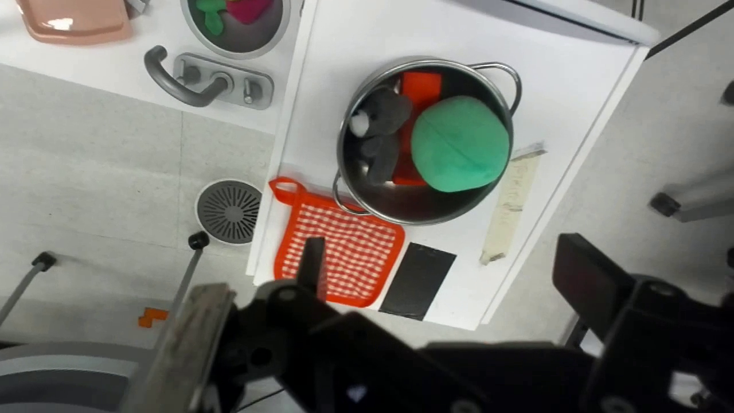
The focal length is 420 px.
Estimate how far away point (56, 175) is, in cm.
126.3
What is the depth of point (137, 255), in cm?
139.6
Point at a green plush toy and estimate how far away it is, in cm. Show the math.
Position in the image: (460, 144)
Edges: (415, 167), (502, 124)
Span in the image = sqrt((502 - 415)^2 + (167 - 124)^2) = 97 px
True span ≈ 6.3 cm
Depth = focal length * true span / span in the image = 420 * 6.3 / 97 = 27.3 cm
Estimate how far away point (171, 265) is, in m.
1.41
